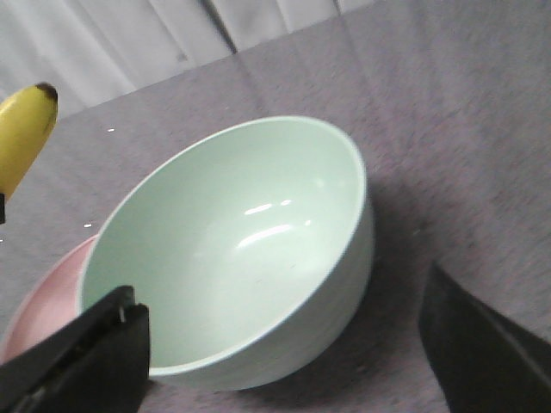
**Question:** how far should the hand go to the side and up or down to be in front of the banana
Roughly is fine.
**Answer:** For a straight-on approach to the banana, shift the end effector 6 in to the left and 1 in up.

